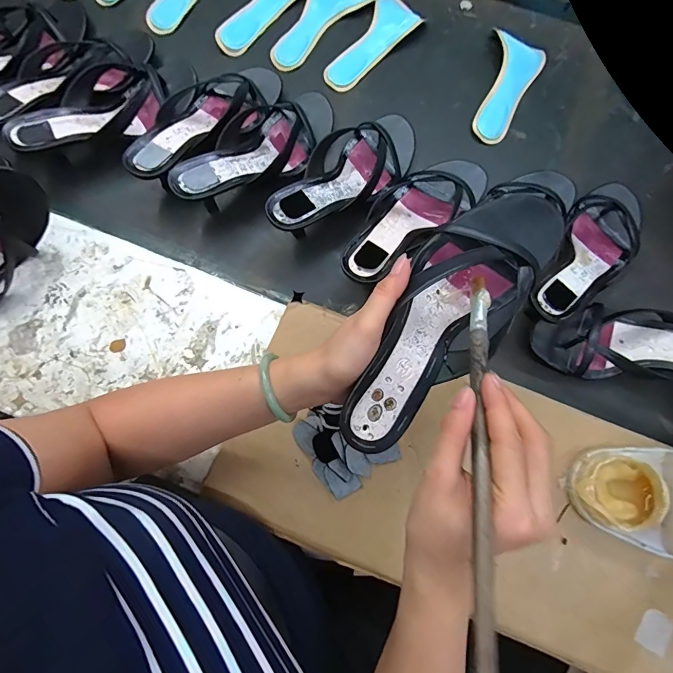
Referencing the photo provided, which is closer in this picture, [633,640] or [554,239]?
[554,239]

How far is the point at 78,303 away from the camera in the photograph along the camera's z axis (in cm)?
47.5

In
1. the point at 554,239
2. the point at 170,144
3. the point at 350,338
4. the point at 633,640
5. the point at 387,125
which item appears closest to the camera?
the point at 350,338

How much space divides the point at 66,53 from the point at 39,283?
34.5 centimetres

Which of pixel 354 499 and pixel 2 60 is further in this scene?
pixel 2 60

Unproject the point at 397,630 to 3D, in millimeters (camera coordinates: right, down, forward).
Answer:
(42, 204, 280)

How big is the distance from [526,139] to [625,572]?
0.555m

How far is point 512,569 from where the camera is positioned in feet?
1.368

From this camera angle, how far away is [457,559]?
23.3 centimetres

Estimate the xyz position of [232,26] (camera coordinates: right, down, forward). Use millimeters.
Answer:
(-158, -472, 616)

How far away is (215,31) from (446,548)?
2.418 ft

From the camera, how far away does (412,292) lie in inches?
11.82

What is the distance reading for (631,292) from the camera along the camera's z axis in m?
0.537

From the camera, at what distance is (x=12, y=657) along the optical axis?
165 millimetres

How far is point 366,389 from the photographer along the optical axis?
309 mm

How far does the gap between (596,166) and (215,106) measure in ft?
1.809

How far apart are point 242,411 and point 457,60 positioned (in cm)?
63.0

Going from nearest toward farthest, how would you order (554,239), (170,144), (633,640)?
(554,239)
(633,640)
(170,144)

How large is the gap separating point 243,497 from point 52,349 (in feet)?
0.910

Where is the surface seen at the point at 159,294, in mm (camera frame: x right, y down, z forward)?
(-210, -50, 479)

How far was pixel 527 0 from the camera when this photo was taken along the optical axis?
65.7cm

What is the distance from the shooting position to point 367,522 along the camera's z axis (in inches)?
16.88
